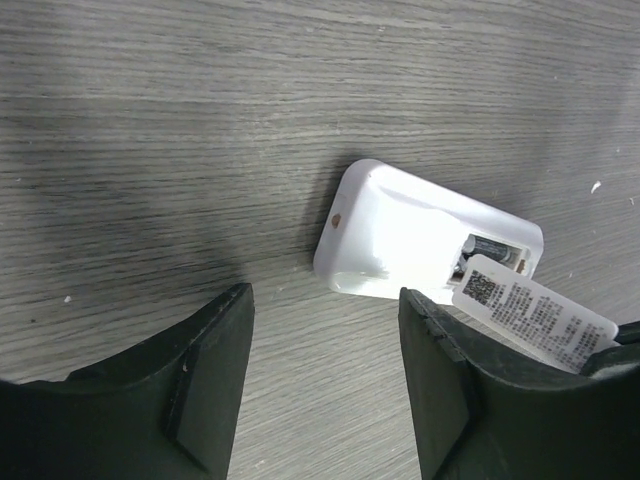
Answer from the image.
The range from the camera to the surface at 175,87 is 12 cm.
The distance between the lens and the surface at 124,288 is 13 cm.
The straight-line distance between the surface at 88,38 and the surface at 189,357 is 8 cm.
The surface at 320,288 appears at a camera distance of 17 cm.
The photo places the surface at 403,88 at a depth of 16 cm.
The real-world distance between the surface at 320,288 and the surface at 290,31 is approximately 9 cm.
